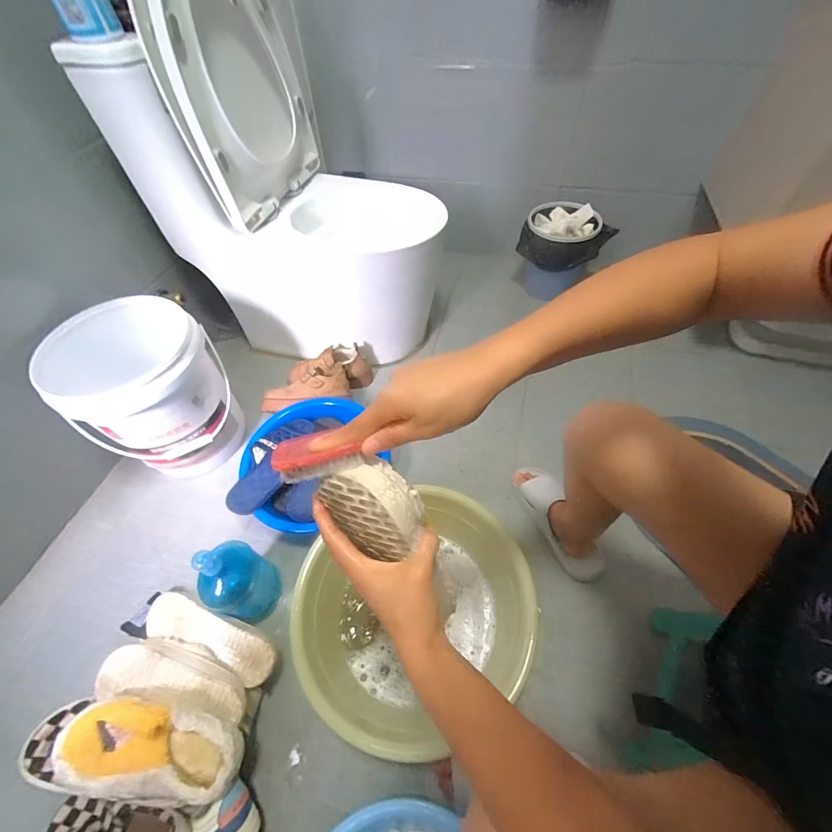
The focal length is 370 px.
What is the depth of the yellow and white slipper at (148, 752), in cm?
53.0
